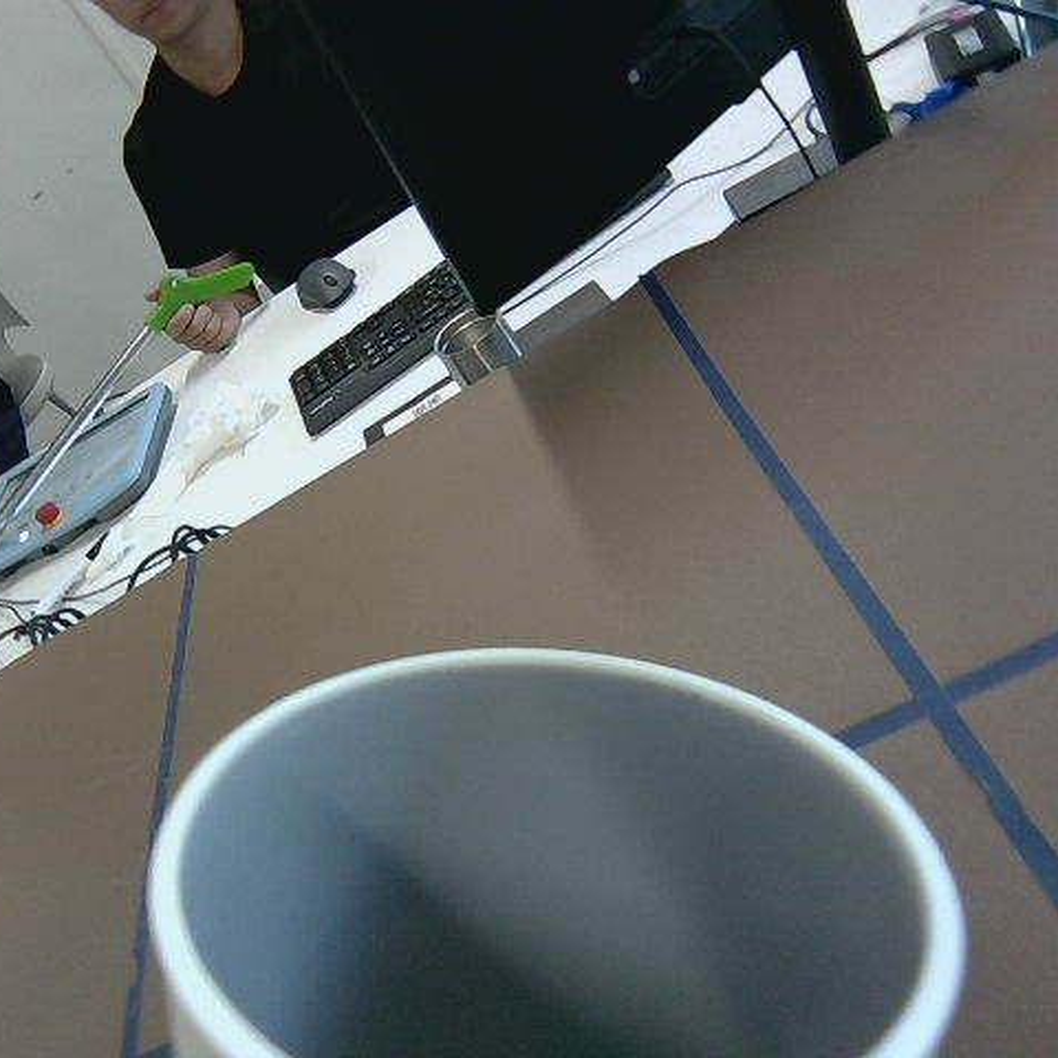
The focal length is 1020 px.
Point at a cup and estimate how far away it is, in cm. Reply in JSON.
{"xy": [510, 849], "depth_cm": 15.7}
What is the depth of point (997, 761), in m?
0.36
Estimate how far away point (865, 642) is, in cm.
42.4
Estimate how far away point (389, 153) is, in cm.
65.2
